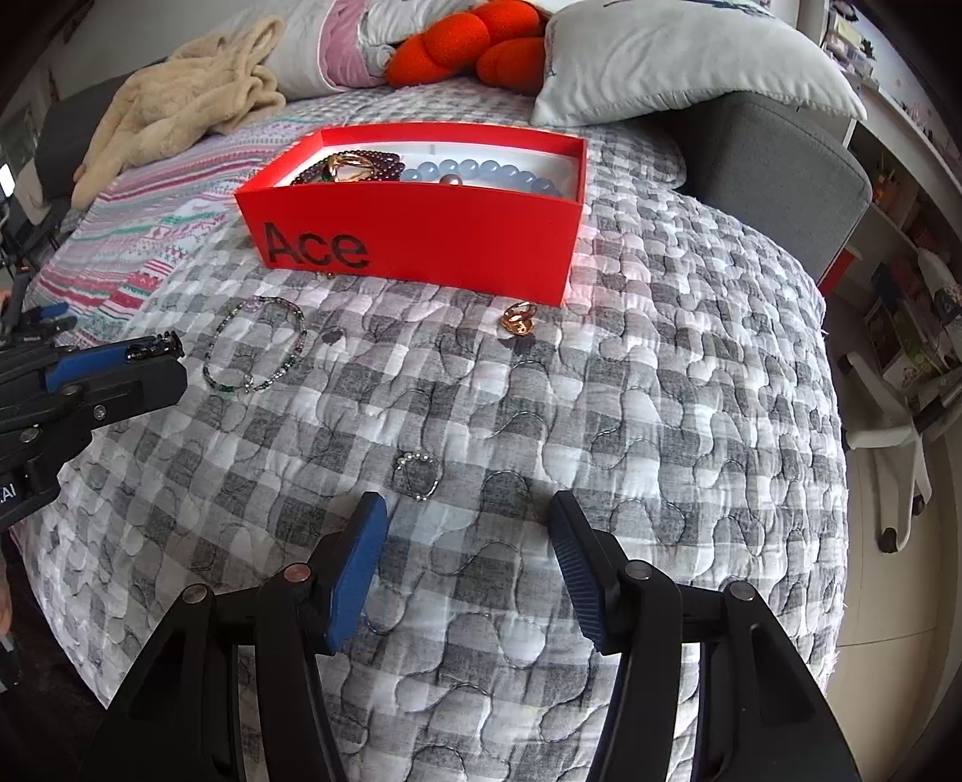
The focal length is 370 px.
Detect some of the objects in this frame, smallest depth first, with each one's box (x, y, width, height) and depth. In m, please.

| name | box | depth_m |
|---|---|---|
| red box | [236, 122, 350, 184] | 0.147 |
| gold ring | [500, 301, 37, 35] | 0.162 |
| light blue bead bracelet | [400, 159, 161, 38] | 0.164 |
| gold ring | [324, 152, 52, 30] | 0.166 |
| beaded bracelet | [291, 150, 113, 35] | 0.173 |
| silver beaded ring | [203, 296, 105, 97] | 0.177 |

